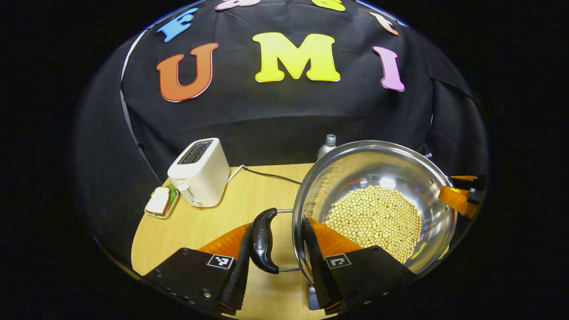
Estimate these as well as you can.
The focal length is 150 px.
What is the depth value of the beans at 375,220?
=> 16.9 centimeters
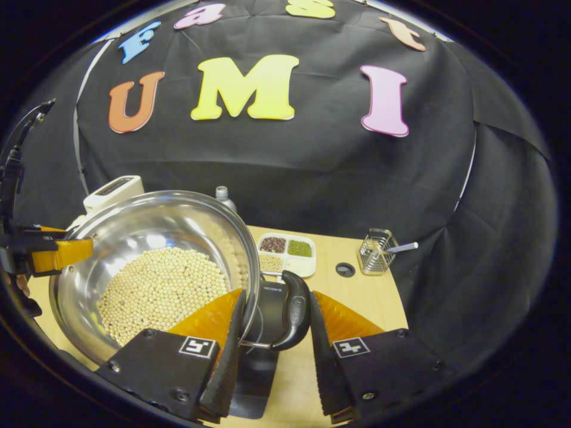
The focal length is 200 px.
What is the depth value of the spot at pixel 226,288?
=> 19.2 centimeters
